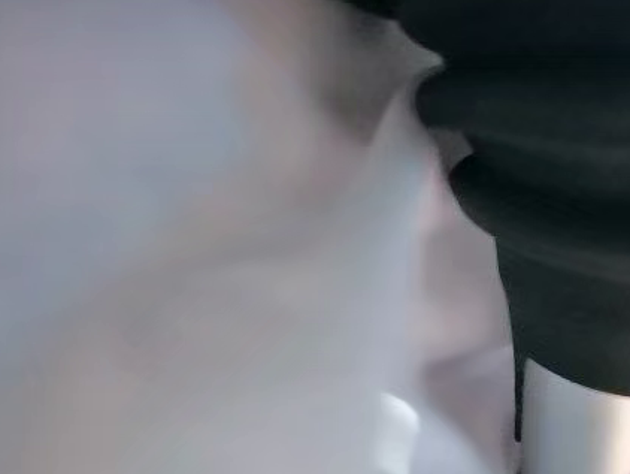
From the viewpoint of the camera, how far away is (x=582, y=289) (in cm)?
7.8

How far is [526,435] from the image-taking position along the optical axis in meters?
0.14

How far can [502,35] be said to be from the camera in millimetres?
102

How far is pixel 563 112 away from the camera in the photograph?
98 millimetres

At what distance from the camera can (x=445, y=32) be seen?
94mm

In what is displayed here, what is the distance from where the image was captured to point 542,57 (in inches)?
3.84

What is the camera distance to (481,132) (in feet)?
0.32

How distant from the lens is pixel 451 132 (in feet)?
0.36

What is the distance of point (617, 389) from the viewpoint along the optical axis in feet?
0.32

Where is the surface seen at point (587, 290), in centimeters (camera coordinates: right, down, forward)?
(4.6, 0.9, 7.7)
